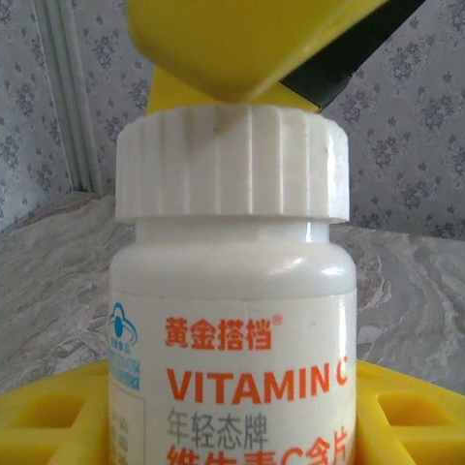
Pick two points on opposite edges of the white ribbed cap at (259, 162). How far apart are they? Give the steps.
Real size ≈ 3.7 cm
Edge pixels: (116, 162), (348, 163)
Size in the image = √((348 - 116)² + (163 - 162)²) = 232 px
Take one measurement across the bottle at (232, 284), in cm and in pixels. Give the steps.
Real size ≈ 3.8 cm
Edge pixels: (109, 284), (355, 284)
Size in the image = 355 - 109 = 246 px
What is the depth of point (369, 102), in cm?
55.8
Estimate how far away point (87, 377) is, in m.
0.077
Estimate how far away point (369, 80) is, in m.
0.545
